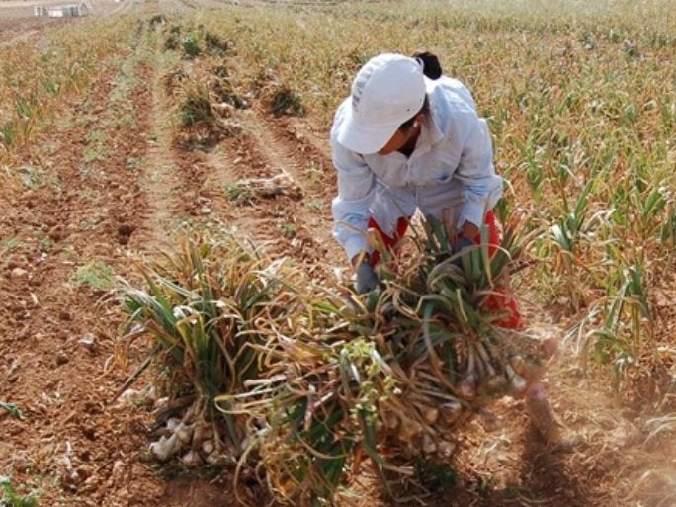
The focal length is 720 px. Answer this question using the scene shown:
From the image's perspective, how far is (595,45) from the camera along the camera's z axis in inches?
379

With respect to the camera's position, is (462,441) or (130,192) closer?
(462,441)

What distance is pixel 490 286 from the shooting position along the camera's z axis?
214cm

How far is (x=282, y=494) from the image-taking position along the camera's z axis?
2.21m

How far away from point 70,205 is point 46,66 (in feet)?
21.5

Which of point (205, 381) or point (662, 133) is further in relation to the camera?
point (662, 133)

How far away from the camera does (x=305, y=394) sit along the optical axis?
1.99 metres

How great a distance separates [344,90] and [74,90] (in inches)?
150

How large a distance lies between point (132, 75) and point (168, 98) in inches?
103

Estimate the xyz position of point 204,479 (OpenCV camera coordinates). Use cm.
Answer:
(-45, 76, 246)

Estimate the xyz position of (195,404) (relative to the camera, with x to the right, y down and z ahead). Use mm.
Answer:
(-496, 525, 2535)

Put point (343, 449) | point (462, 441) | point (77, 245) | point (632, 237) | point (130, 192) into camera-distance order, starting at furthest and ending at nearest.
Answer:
point (130, 192) > point (77, 245) > point (632, 237) > point (462, 441) > point (343, 449)

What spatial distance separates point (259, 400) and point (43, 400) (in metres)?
1.20

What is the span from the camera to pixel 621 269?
264 cm

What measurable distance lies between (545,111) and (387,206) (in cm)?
292

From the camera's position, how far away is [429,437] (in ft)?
6.82

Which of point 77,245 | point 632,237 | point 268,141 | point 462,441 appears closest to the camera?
point 462,441

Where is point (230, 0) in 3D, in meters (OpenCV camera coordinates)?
(-5.87, -13.87, 39.92)

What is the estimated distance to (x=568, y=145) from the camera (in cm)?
432

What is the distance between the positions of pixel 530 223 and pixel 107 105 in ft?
21.3

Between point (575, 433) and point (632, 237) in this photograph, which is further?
point (632, 237)

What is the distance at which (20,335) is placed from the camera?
11.1 feet

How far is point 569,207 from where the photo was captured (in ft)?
11.6
